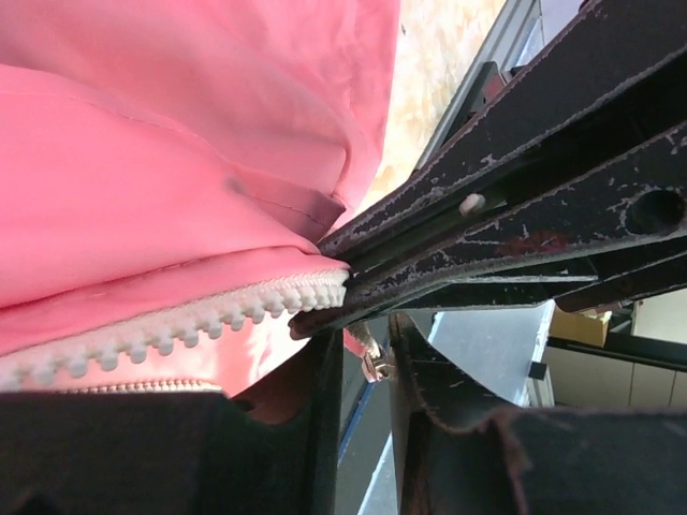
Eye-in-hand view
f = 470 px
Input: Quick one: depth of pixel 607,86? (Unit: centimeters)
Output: around 7.8 cm
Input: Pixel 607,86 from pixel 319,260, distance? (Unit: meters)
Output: around 0.063 m
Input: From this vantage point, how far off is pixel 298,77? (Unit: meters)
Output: around 0.205 m
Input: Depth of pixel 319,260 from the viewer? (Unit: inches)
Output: around 3.8 in
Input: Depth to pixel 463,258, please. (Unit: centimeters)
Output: around 9.1 cm
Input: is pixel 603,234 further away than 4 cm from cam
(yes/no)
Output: yes
